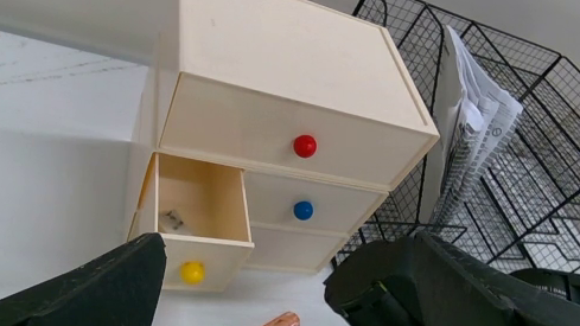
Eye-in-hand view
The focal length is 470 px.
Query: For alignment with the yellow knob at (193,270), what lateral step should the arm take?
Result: From here, 0.077 metres to the left.
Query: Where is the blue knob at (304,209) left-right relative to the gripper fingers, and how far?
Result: Just about 0.007 metres to the right.
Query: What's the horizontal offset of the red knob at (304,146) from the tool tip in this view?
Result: Best guess: 0.007 metres to the right.
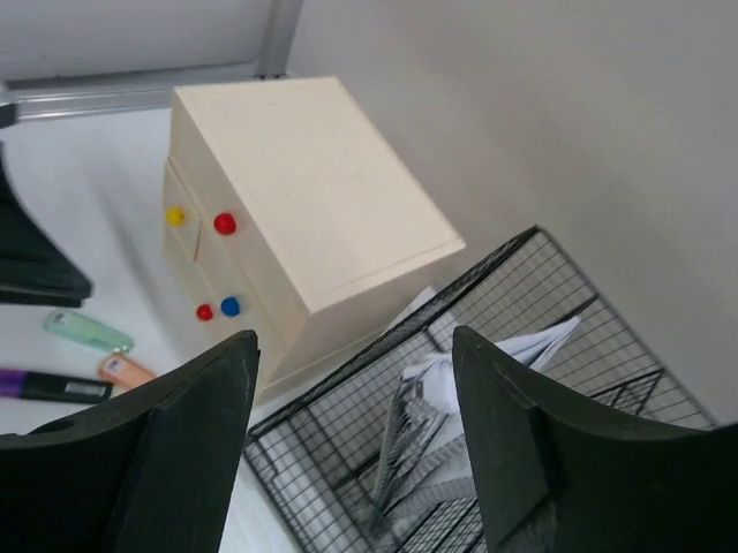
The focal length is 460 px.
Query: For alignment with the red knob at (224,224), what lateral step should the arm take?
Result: From here, 0.112 metres to the left.
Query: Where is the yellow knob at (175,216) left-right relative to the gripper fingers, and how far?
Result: Just about 0.185 metres to the left.
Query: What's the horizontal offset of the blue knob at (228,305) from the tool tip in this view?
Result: Best guess: 0.124 metres to the left.
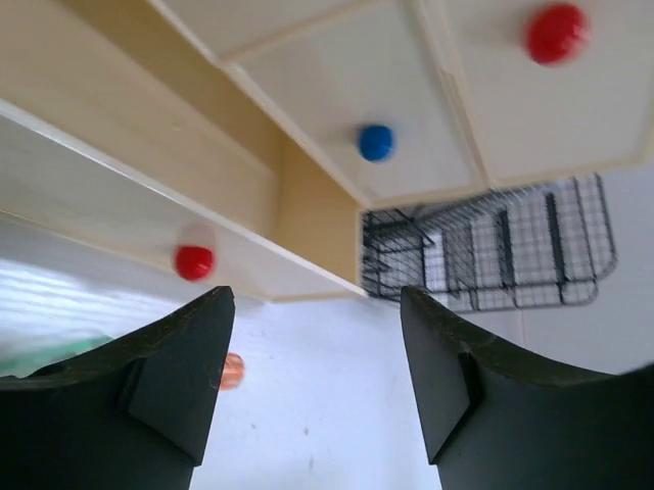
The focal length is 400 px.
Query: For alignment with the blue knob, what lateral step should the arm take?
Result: From here, 0.029 metres to the right.
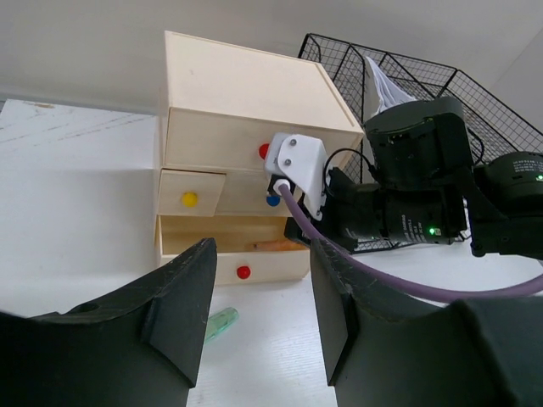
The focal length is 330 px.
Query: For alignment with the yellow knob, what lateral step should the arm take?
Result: From here, 0.096 metres to the left.
